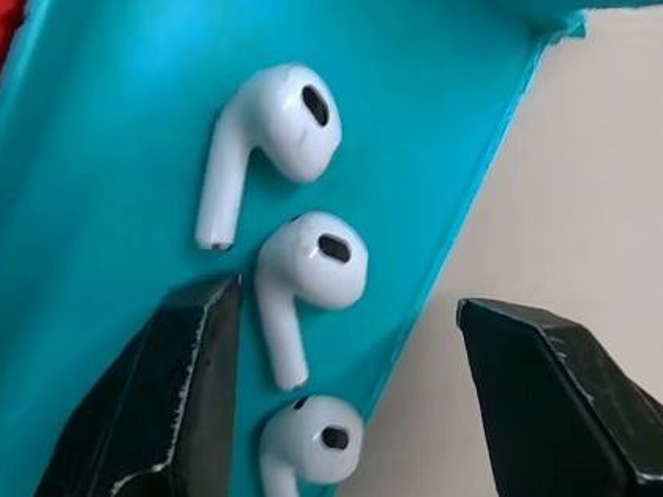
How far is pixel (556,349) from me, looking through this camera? It's 7.5 cm away.
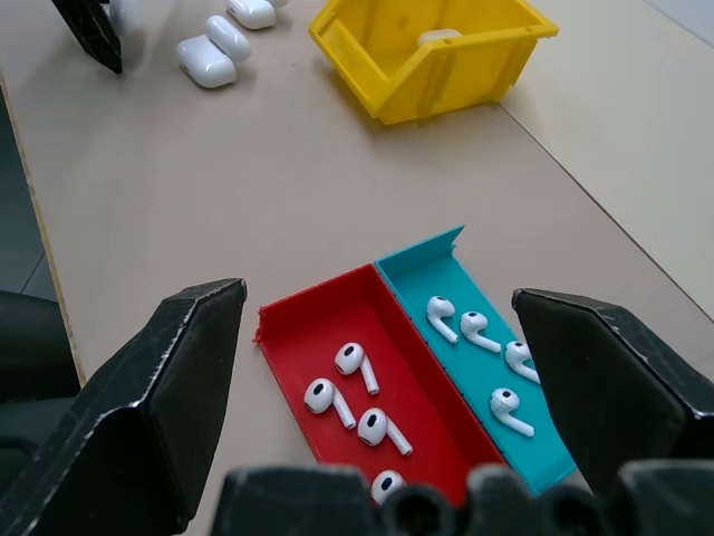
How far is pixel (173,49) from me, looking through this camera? It's 38.5 cm away.
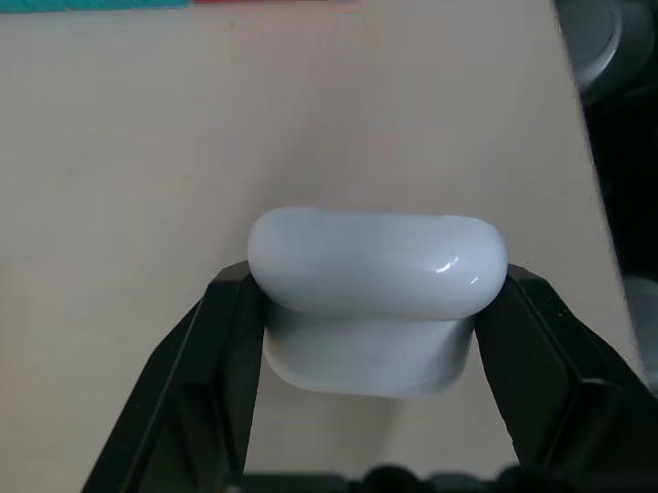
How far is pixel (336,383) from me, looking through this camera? It's 9.1 cm away.
